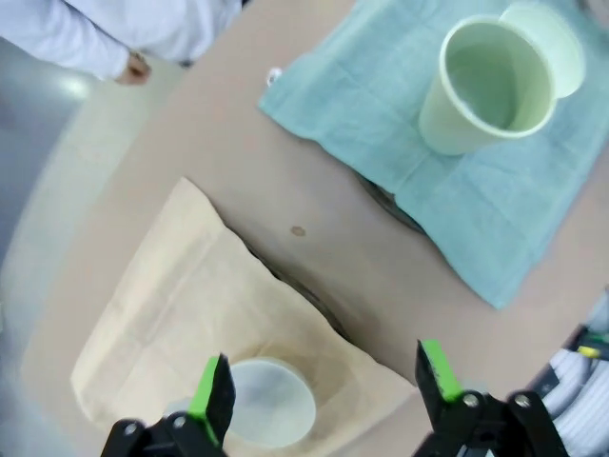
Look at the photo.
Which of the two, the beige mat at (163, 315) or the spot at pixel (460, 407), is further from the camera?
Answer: the beige mat at (163, 315)
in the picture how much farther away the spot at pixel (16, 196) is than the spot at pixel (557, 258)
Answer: ~115.8 cm
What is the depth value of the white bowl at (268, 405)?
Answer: ~35.9 cm
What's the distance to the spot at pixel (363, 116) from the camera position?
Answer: ~35.2 cm
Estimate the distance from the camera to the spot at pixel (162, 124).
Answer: ~39.5 cm
